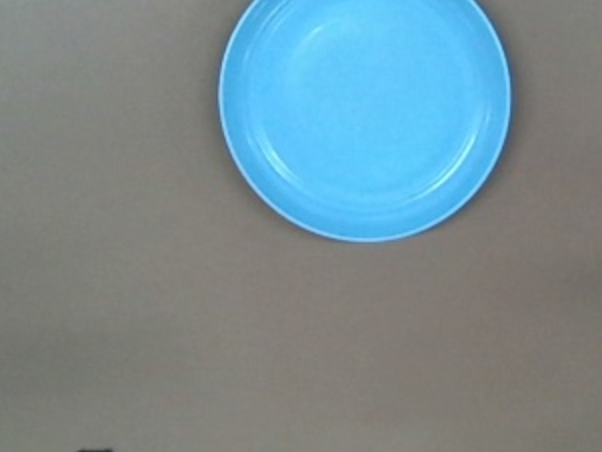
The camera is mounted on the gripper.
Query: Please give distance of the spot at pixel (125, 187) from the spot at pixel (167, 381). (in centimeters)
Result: 15.7
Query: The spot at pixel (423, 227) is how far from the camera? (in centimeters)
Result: 55.1
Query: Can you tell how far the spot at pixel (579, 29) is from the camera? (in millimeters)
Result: 516
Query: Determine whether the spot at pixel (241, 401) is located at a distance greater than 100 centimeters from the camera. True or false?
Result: false
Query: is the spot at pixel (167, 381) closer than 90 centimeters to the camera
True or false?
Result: true
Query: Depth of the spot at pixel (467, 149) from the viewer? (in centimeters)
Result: 54.0
